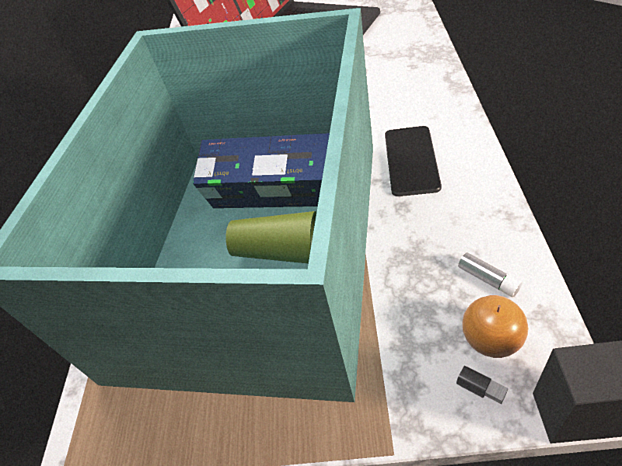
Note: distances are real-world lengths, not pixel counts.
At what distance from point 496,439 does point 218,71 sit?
1.827ft

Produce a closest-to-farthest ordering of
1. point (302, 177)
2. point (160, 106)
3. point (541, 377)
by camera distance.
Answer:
point (541, 377) < point (302, 177) < point (160, 106)

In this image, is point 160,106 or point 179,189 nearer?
point 160,106

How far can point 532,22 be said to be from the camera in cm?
232.9

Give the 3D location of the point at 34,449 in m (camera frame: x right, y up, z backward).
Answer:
(-0.507, -0.397, -0.892)

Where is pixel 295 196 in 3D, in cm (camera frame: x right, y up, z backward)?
(-2.2, 5.0, -66.8)

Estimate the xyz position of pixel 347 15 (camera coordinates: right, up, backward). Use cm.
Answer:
(4.4, 26.1, -58.5)

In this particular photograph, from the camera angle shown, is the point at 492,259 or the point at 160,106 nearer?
the point at 492,259

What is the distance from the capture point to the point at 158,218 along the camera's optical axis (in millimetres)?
679

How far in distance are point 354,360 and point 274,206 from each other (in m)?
0.276

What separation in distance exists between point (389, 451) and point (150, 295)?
0.272 m

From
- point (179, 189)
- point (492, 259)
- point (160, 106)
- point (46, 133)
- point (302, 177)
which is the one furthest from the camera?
point (46, 133)

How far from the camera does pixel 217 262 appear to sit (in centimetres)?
65.4

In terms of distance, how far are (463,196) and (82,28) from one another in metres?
1.142

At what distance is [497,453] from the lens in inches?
17.94

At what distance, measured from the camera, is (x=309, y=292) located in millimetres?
349

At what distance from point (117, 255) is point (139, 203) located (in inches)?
3.20

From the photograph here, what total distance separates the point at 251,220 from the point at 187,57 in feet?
0.803

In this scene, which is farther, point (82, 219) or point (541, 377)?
point (82, 219)

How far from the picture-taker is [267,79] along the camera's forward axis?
0.668 m

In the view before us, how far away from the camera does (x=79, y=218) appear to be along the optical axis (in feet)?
1.702

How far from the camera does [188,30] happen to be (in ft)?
2.056

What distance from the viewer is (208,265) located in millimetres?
653
